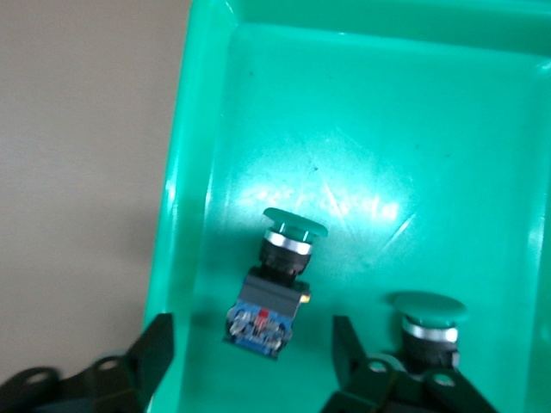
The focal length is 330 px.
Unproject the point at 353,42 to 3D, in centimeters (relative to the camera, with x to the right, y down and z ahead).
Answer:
(5.0, -10.9, 21.8)

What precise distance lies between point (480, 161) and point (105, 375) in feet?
0.750

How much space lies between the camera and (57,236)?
21.8cm

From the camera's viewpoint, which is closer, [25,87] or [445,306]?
[445,306]

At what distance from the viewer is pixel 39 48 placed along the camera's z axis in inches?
8.83

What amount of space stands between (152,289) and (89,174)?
0.091 metres

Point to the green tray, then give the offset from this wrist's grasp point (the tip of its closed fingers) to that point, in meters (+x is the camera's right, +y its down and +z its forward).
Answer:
(387, 111), offset (0.082, -0.122, 0.051)

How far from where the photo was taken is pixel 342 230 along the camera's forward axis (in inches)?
8.38

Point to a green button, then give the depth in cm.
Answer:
(281, 275), 18.7 cm

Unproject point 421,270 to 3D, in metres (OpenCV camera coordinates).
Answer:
(0.091, 0.040, 0.210)

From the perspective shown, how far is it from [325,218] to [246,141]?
0.072 metres

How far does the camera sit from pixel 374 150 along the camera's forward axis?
0.214 m

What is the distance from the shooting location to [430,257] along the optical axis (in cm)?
21.0

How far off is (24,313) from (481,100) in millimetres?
329

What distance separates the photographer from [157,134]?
0.219m

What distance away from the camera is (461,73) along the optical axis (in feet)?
0.704

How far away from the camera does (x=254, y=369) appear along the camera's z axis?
0.211 meters
